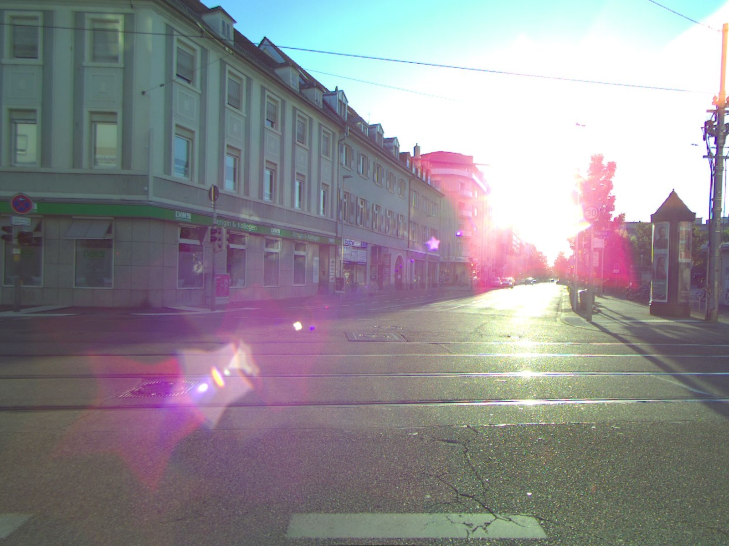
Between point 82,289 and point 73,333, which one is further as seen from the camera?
point 82,289

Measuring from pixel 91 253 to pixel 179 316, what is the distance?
6649 millimetres

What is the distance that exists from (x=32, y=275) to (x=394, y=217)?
1158 inches

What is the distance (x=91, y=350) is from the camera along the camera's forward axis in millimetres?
7353

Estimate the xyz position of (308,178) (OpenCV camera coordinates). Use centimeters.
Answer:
(-342, -557, 2758)

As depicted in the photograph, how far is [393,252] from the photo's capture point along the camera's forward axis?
1639 inches

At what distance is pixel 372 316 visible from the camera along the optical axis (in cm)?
1397

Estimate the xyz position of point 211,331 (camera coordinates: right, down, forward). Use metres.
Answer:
(-3.33, 1.23, 9.89)

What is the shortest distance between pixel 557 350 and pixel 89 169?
1712cm

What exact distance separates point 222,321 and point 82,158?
10.0m

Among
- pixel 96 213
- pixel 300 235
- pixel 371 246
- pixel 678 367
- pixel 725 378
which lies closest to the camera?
pixel 725 378

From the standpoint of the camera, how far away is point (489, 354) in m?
7.44

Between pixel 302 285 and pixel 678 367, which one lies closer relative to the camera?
pixel 678 367

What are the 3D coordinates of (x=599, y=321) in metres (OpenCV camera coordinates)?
(7.49, 1.50, 14.03)

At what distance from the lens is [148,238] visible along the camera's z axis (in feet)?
56.2

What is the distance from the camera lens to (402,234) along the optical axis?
43.7 metres

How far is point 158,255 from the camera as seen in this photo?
1757 cm

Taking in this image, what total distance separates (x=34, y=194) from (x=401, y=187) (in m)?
31.1

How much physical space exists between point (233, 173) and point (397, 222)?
73.5 feet

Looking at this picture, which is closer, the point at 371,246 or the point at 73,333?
the point at 73,333

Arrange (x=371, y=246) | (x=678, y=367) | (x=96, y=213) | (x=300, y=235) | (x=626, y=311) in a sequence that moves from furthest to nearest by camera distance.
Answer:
1. (x=371, y=246)
2. (x=300, y=235)
3. (x=626, y=311)
4. (x=96, y=213)
5. (x=678, y=367)

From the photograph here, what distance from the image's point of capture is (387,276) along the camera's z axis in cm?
4043

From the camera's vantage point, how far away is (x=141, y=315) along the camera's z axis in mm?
13098
